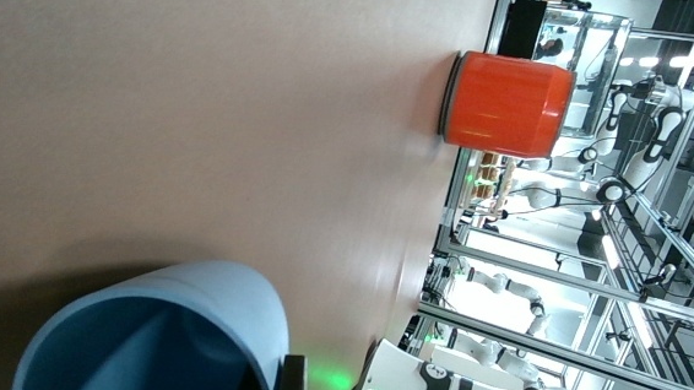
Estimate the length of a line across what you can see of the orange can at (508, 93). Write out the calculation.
Actual span ≈ 17.3 cm
Opposite edges: (497, 152), (515, 58)
Span in pixels = √((515 - 497)² + (152 - 58)²) = 96 px
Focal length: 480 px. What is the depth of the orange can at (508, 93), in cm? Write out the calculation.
Depth = focal length × actual span / span in pixels = 480 × 17.3 / 96 = 86.5 cm
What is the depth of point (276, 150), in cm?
29.4
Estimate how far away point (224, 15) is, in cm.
21.0
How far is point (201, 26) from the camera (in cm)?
19.7
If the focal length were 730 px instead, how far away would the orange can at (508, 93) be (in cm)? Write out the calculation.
Depth = focal length × actual span / span in pixels = 730 × 17.3 / 96 = 131.6 cm
